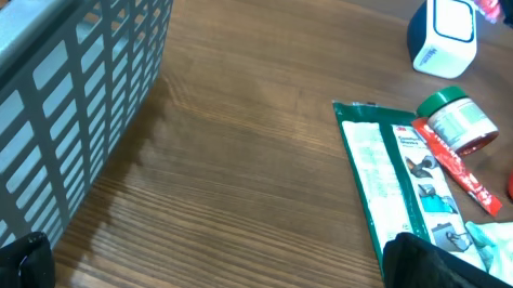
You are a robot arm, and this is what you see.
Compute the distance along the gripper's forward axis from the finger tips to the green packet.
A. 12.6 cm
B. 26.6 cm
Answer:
B
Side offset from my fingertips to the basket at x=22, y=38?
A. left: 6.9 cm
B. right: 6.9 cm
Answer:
A
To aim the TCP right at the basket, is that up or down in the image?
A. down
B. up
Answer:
B
